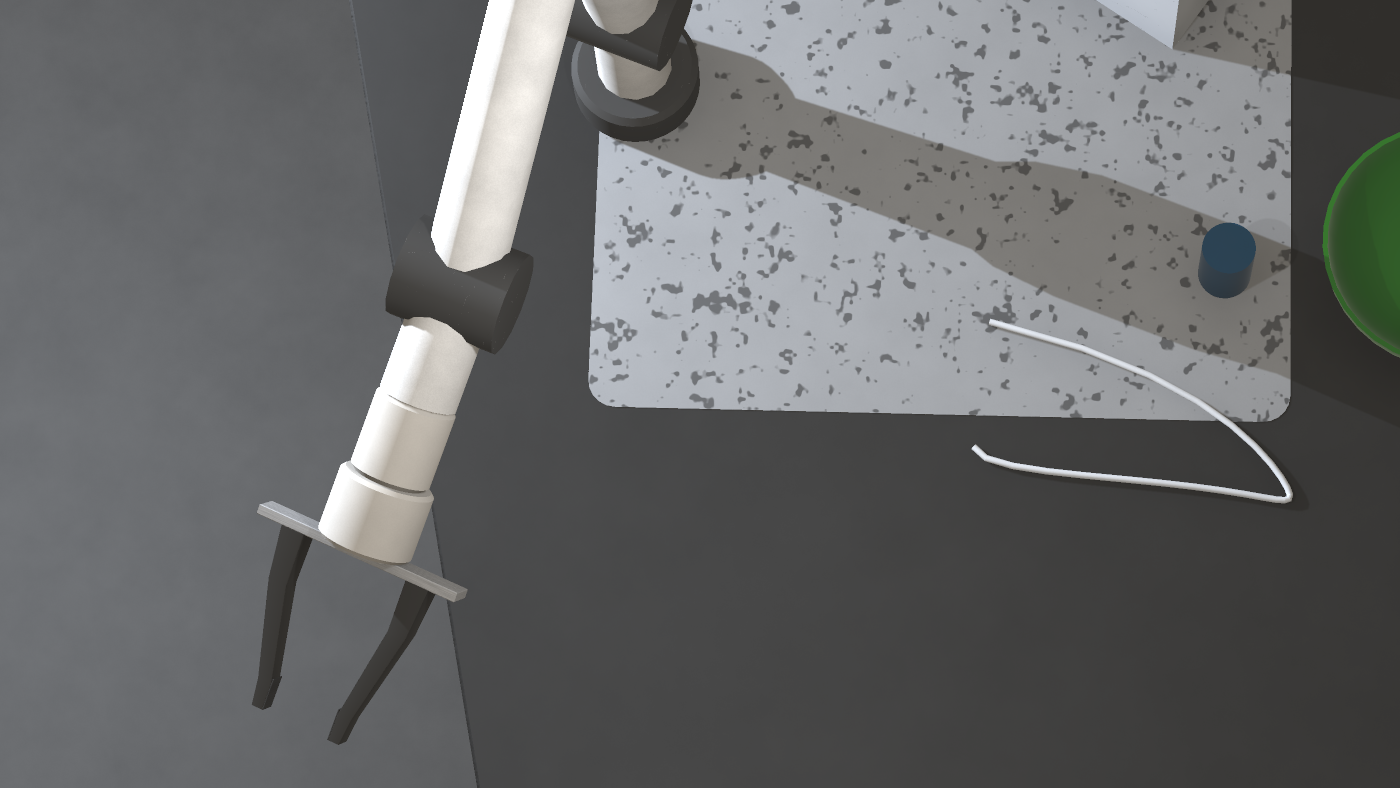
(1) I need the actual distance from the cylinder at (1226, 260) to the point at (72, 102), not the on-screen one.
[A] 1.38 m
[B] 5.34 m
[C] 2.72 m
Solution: A
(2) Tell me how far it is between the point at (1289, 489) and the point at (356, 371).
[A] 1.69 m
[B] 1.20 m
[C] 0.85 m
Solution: B
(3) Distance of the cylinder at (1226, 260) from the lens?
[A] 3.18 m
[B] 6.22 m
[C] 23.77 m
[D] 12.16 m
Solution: A
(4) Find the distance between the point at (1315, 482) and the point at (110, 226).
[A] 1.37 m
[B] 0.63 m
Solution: A
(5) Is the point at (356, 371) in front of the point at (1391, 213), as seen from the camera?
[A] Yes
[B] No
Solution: B
